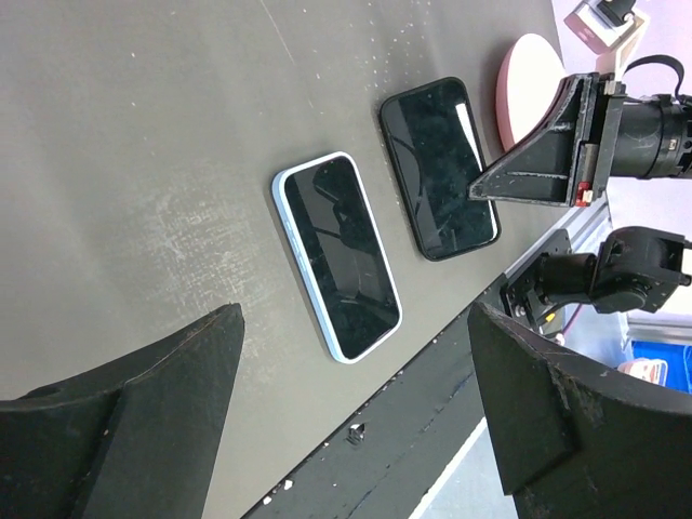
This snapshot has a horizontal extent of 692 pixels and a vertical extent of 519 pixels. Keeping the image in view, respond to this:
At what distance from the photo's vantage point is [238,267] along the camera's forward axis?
0.888 feet

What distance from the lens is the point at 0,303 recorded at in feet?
0.626

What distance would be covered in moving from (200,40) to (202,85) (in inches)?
1.11

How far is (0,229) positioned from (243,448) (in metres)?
0.180

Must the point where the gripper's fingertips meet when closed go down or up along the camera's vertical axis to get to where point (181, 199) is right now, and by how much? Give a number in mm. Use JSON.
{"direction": "up", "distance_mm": 55}

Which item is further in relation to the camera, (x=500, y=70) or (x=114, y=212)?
(x=500, y=70)

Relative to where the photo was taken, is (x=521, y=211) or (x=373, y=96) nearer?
(x=373, y=96)

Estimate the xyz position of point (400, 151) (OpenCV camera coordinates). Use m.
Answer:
(0.043, -0.095, 0.370)

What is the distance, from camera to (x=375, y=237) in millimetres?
339

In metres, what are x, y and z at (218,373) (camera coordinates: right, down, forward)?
(-0.039, 0.033, 0.123)

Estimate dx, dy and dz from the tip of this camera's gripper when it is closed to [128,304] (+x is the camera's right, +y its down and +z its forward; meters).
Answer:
(-0.121, 0.005, 0.077)

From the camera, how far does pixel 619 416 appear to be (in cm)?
6.3

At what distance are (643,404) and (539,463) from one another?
0.037m

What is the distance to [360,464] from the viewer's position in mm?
332

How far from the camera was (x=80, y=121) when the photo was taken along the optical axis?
0.702 ft

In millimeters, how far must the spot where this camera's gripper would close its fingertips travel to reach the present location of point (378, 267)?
193

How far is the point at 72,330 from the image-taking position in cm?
20.9

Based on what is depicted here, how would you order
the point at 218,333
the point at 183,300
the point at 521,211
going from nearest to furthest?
the point at 218,333
the point at 183,300
the point at 521,211

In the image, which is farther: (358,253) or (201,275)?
(358,253)

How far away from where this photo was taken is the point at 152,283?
0.235 meters

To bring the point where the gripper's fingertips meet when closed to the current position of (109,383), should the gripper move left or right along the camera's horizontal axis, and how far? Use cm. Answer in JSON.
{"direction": "left", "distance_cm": 4.7}

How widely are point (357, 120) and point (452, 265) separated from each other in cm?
17.6

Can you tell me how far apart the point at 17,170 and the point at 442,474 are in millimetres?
402

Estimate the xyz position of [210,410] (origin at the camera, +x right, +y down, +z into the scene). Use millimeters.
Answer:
(-39, 42, 117)

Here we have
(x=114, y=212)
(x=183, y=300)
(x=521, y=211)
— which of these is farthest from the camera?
(x=521, y=211)

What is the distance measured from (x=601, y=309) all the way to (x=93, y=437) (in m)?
0.523

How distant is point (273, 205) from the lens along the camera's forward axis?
0.951 ft
